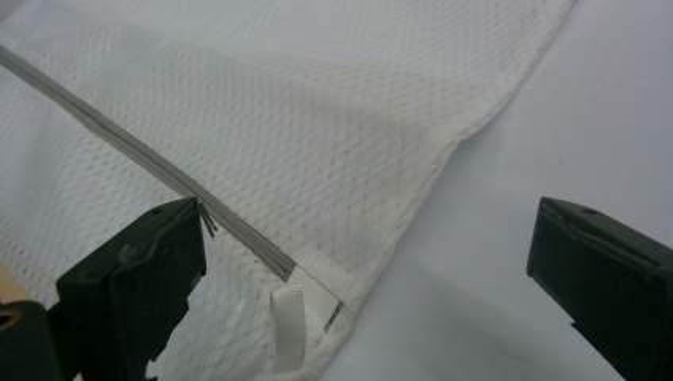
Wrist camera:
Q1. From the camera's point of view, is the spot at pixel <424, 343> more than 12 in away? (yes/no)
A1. No.

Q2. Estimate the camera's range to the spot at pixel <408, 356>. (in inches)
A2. 5.1 in.

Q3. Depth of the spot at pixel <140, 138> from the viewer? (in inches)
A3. 8.5 in.

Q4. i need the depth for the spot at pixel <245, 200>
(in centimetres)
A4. 17.9 cm.

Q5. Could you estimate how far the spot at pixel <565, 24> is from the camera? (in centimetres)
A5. 19.8 cm.

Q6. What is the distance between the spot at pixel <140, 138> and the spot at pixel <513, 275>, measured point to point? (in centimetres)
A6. 21.9 cm.

